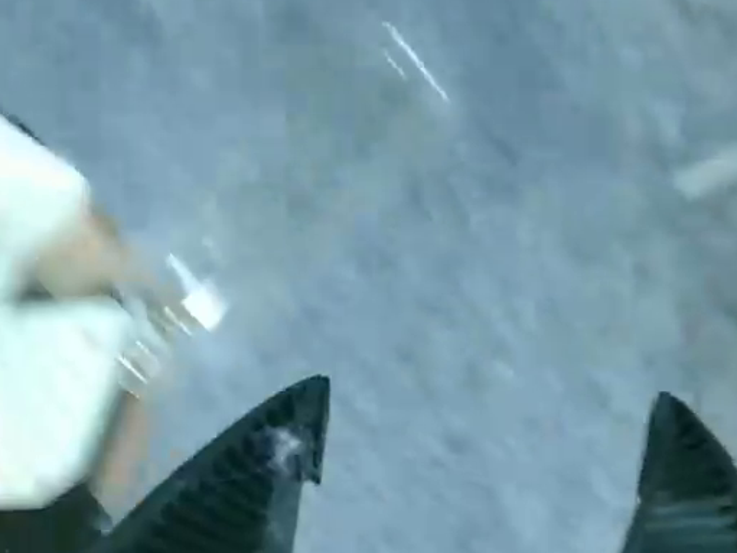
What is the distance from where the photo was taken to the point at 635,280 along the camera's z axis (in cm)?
18.1

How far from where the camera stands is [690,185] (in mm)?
177

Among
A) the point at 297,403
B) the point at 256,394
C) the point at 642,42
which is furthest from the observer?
the point at 256,394

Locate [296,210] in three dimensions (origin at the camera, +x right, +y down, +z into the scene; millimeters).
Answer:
(-21, -19, 187)

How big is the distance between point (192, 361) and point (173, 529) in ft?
0.37

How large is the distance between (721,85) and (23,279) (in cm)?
20.5

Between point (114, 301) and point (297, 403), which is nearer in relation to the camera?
point (297, 403)

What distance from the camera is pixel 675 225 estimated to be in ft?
0.59

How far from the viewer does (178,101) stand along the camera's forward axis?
0.610 feet

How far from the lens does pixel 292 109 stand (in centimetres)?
18.3

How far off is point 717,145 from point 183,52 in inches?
5.88

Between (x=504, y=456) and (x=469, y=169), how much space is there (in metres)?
0.09

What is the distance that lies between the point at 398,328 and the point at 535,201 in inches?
2.09

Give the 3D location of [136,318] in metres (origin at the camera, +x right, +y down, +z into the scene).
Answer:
(-0.068, 0.012, 0.194)

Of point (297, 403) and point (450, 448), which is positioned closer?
point (297, 403)

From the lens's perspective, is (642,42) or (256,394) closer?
(642,42)

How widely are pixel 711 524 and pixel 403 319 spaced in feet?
0.36

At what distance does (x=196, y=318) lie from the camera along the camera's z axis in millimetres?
193

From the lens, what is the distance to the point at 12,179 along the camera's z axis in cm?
19.0

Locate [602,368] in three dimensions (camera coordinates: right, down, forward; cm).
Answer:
(6.7, 2.7, 18.5)

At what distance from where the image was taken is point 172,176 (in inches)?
7.42

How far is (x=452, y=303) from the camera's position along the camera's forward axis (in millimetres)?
186

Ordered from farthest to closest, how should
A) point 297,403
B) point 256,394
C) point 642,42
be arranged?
point 256,394
point 642,42
point 297,403
